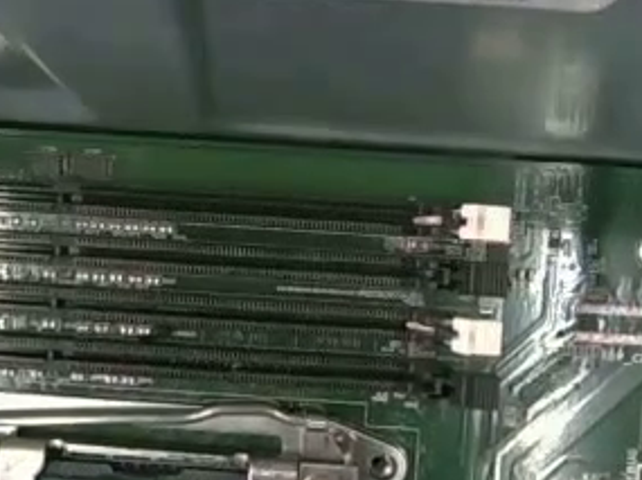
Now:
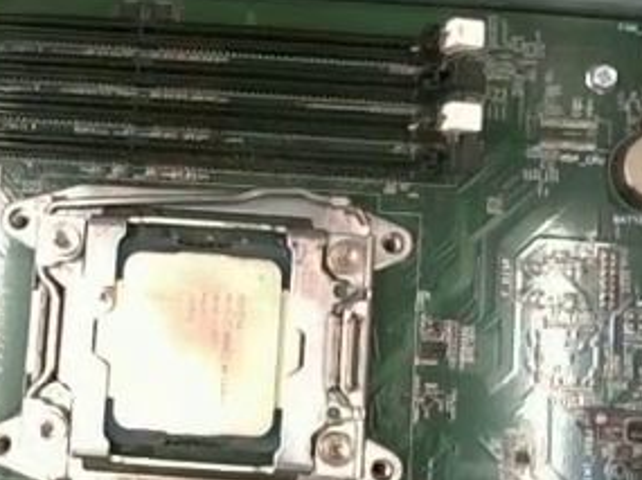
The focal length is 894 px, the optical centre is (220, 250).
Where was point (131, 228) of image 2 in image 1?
[52, 458]
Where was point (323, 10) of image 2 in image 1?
[299, 163]
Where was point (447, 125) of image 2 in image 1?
[456, 346]
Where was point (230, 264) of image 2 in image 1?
out of view
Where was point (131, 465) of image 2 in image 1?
out of view
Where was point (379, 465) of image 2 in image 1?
out of view
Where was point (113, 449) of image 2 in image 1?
out of view
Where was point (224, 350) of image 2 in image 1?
out of view
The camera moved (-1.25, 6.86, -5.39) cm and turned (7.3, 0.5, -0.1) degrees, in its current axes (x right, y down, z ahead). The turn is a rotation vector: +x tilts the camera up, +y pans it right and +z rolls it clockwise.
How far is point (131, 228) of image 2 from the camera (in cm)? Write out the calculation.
Match in image 1: (52, 458)
Lens distortion: small
Without the rotation = (52, 458) rotated by (-7.3, -0.5, 0.1) degrees = (37, 583)
Parallax in y = 583 − 228 = 355 px
Pixels from centre = 583 − 250 = 333 px
Depth = (focal length × move down − pixels from centre × move ahead) ÷ parallax = (894 × 6.86 − 333 × (-5.39)) ÷ 355 = (6132.84 − (-1794.87)) ÷ 355 = 7927.71 ÷ 355 = 22.3 cm
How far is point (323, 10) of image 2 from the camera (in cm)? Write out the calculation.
Match in image 1: (299, 163)
Lens distortion: small
Without the rotation = (299, 163) rotated by (-7.3, -0.5, 0.1) degrees = (291, 277)
Parallax in y = 277 − 10 = 267 px
Pixels from centre = 277 − 250 = 27 px
Depth = (focal length × move down − pixels from centre × move ahead) ÷ parallax = (894 × 6.86 − 27 × (-5.39)) ÷ 267 = (6132.84 − (-145.53)) ÷ 267 = 6278.37 ÷ 267 = 23.5 cm
